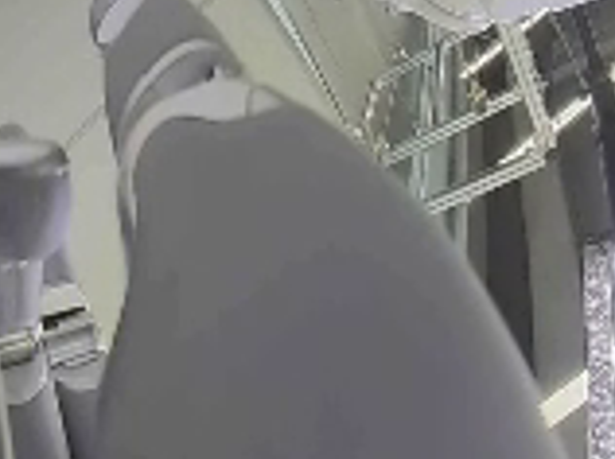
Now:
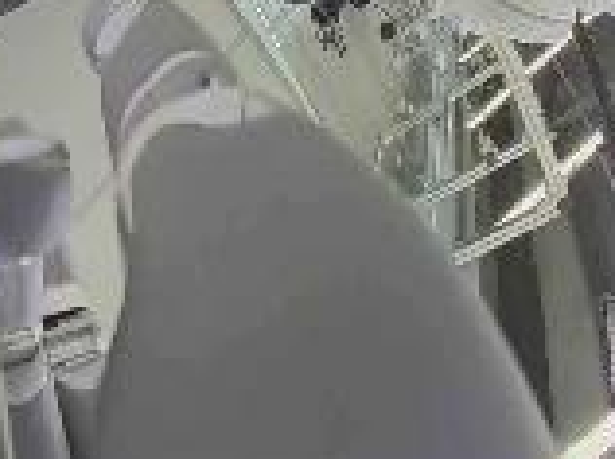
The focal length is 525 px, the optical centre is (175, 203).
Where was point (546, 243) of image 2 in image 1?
[535, 194]
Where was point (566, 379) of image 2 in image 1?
[548, 332]
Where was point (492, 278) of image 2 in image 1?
[481, 226]
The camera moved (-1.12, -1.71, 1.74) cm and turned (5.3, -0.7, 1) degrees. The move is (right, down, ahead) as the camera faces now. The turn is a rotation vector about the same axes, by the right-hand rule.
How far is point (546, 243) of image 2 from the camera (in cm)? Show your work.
Same point in image 1: (535, 194)
Lens distortion: too large to triangulate
Depth by eye ≈ 246.7 cm
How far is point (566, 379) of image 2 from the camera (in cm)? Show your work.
Same point in image 1: (548, 332)
Lens distortion: too large to triangulate
Depth by eye ≈ 202.6 cm
